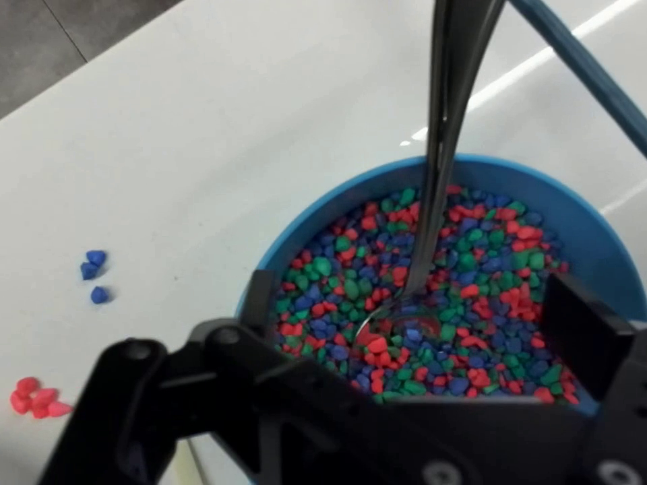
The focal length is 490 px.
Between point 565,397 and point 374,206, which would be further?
point 565,397

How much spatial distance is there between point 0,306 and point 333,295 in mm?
163

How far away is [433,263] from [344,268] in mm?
41

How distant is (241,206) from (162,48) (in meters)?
0.083

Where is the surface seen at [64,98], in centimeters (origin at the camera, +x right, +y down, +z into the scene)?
(-12.1, -6.7, 23.0)

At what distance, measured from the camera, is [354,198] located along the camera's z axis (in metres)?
0.199

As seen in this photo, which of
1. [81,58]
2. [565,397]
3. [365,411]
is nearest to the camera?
[365,411]

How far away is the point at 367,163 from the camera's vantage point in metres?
0.249

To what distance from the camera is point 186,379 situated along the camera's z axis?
0.364 ft

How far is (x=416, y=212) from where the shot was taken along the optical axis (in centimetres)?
21.4

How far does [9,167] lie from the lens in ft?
0.759

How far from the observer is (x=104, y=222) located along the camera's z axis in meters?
0.239

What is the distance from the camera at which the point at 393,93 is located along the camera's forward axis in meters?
0.246

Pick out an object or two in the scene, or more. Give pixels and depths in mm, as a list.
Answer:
- spoon (438,175): 187 mm
- blue bowl (606,232): 198 mm

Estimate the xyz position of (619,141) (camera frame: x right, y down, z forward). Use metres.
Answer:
(0.155, -0.053, 0.262)

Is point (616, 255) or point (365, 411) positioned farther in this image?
point (616, 255)

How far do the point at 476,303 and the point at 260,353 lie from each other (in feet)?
0.471

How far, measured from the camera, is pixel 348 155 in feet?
0.813
